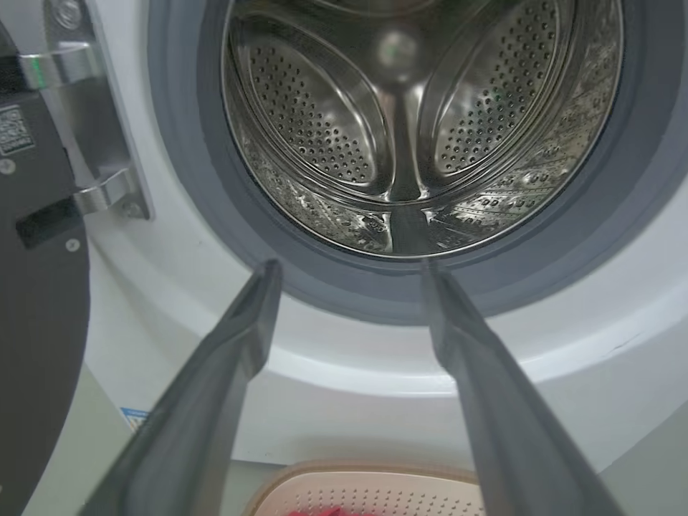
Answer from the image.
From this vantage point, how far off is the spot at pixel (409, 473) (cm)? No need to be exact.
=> 37 cm
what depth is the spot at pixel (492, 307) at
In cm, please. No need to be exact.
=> 29 cm
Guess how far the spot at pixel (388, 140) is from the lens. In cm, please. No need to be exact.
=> 60 cm
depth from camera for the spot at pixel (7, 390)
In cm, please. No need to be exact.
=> 20 cm
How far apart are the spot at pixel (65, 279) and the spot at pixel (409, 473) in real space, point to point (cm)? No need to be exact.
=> 36 cm
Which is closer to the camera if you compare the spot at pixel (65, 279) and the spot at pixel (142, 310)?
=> the spot at pixel (65, 279)
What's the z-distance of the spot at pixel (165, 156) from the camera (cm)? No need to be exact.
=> 24 cm
